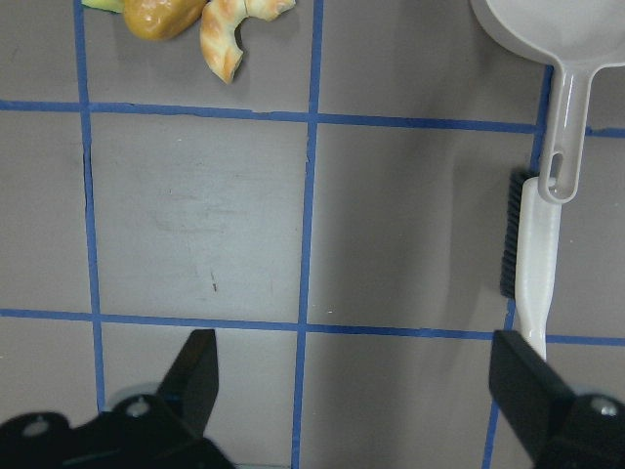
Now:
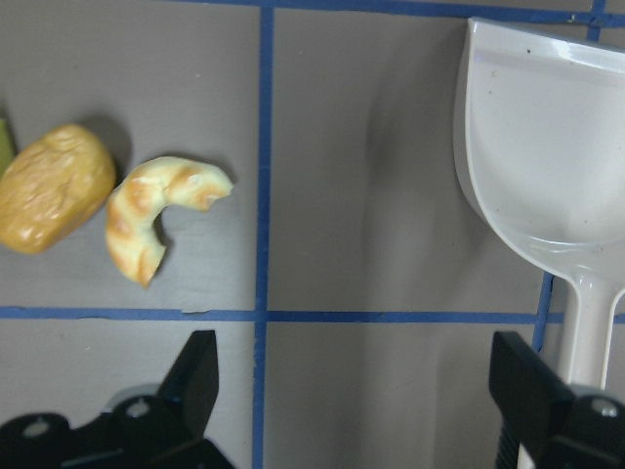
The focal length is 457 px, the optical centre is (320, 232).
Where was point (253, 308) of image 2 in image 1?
[307, 110]
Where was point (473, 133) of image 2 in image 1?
out of view
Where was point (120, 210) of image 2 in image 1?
[213, 13]
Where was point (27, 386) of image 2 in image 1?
[132, 171]
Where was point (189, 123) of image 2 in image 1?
out of view
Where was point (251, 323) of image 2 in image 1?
[305, 124]
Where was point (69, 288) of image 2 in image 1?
[168, 89]
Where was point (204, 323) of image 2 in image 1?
[269, 122]
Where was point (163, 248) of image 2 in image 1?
[241, 52]
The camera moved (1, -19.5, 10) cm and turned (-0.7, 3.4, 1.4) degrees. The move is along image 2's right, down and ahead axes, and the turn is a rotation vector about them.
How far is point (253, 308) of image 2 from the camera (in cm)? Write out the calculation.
In image 1: (307, 110)
Lens distortion: small
With the camera's turn undone = (307, 110) rotated by (0.7, -3.4, -1.4) degrees = (277, 104)
Disparity in y = 104 - 308 = -204 px
Pixels from centre = 104 - 232 = -128 px
Depth = (focal length * move down - pixels from centre * move ahead) / disparity = (457 * (-19.5) - (-128) * 10) / (-204) = (-8911.5 - (-1280)) / (-204) = -7631.5 / (-204) = 37.4 cm
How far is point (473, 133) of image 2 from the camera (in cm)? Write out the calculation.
In image 1: out of view, so can't triangulate
Estimated depth ≈ 34.6 cm
